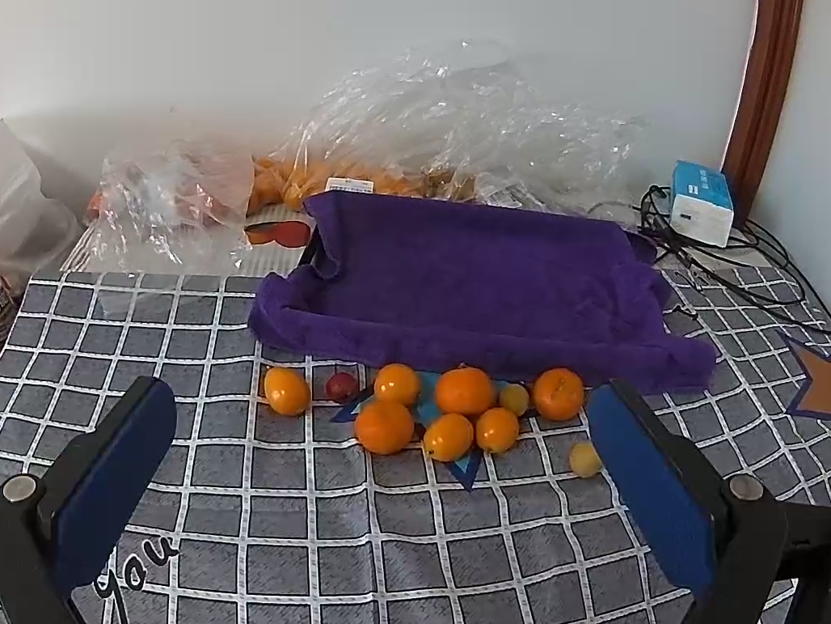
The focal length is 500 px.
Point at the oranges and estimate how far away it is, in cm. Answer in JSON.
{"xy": [463, 392], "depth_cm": 33.2}
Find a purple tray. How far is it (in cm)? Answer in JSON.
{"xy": [473, 285], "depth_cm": 47.4}
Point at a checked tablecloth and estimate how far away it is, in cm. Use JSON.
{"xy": [310, 552], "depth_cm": 25.3}
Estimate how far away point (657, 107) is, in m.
0.644
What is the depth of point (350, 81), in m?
0.563
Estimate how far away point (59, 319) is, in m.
0.392
